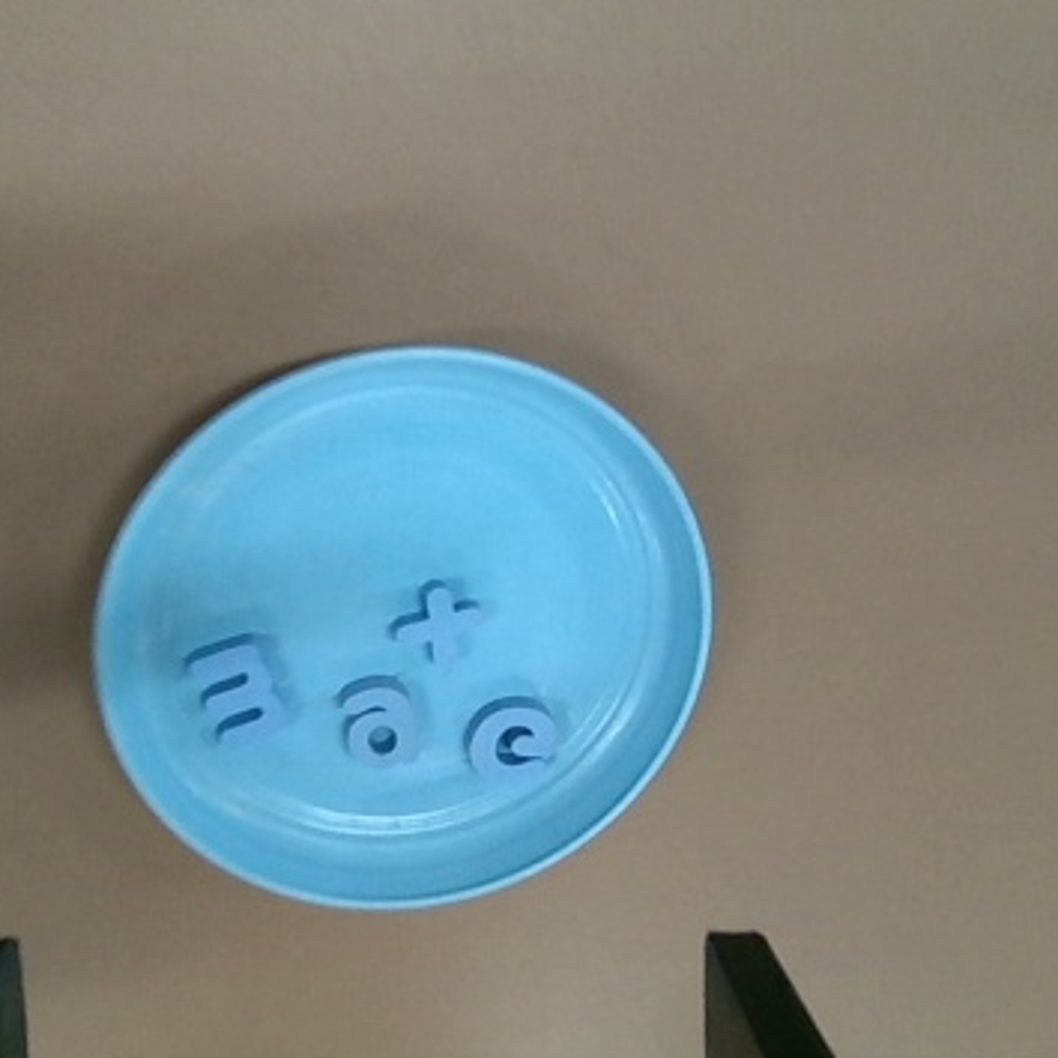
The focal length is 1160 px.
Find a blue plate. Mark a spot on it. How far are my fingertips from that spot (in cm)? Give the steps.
Where the fingertips would meet: pixel (363, 954), depth ≈ 16.4 cm
Blue plate: pixel (404, 617), depth ≈ 38.4 cm
Forward = object depth − fingertip depth = 38.4 − 16.4 = 22.0 cm
Right of the fingertips ≈ -0.1 cm
Down from the fingertips ≈ -3.2 cm
Distance = √(forward² + right² + down²) = √(22.0² + (-0.1)² + (-3.2)²) = 22.2 cm
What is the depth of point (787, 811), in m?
0.45
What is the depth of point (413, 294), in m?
0.35
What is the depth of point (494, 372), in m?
0.34
